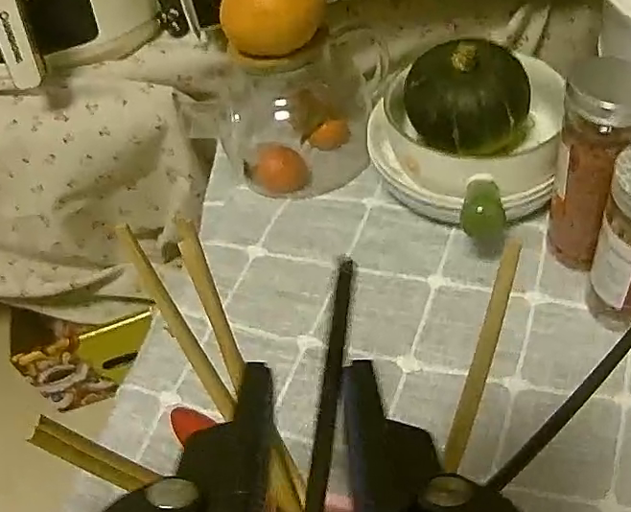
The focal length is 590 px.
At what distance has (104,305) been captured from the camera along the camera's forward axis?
702mm

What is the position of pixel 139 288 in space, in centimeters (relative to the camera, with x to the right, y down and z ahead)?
(-20.8, 3.9, 68.0)

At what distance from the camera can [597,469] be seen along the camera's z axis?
0.984 ft

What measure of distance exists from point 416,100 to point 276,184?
14.1 centimetres

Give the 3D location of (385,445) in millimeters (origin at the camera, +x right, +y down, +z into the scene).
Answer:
(12, 32, 96)

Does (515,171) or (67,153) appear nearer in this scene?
(515,171)

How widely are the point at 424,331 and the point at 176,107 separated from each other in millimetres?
327

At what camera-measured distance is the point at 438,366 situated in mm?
370

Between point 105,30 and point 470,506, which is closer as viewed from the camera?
point 470,506

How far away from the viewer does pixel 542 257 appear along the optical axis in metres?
0.412

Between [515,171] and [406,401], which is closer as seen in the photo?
[406,401]

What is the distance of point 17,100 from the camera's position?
1.820ft

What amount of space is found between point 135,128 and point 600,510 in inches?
19.92

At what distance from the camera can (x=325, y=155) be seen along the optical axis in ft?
1.610

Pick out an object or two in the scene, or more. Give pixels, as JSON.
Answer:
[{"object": "black chopstick", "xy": [330, 371]}]

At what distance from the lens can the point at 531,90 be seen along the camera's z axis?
43.2 centimetres

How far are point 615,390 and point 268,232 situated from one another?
0.288 metres

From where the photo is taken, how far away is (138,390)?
0.395 metres
